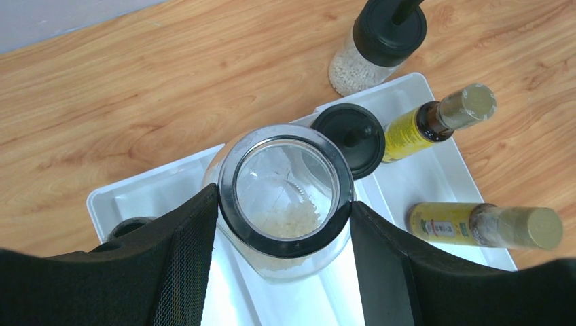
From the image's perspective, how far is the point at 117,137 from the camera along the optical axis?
1.025ft

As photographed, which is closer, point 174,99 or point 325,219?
point 325,219

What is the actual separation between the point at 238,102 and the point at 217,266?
24.9 cm

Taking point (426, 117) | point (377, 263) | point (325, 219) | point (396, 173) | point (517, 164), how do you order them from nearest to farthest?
point (377, 263)
point (325, 219)
point (426, 117)
point (396, 173)
point (517, 164)

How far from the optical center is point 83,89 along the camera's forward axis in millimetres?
314

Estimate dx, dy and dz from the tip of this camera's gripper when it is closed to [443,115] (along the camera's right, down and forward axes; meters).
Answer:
(0.116, -0.057, 0.073)

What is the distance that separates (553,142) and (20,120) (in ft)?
2.106

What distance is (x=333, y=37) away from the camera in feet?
1.206

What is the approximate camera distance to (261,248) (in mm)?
133

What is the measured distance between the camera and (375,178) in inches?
13.60

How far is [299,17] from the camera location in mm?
365

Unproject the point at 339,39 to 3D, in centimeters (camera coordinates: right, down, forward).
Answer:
(5.8, -15.9, 36.8)

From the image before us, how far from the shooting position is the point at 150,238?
3.41 inches

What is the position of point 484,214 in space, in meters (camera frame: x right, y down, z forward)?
(0.155, 0.040, 0.235)

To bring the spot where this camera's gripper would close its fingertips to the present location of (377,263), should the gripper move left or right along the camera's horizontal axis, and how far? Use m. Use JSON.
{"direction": "right", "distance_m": 0.030}

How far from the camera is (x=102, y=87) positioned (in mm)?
317

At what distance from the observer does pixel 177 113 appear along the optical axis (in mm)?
326

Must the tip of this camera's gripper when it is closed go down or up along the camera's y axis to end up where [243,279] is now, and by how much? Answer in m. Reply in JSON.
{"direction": "down", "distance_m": 0.101}

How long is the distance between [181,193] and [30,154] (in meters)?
0.157

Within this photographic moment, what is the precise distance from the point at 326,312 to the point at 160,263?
291mm

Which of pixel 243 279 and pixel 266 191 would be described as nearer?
pixel 266 191

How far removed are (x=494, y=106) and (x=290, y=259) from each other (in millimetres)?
182

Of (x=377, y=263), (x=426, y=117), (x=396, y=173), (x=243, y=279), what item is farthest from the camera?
(x=396, y=173)

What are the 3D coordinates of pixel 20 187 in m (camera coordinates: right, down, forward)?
(-0.274, 0.022, 0.292)

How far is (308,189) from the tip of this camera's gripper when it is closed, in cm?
1.1

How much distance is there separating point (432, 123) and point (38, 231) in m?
0.384

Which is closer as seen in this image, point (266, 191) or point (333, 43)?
point (266, 191)
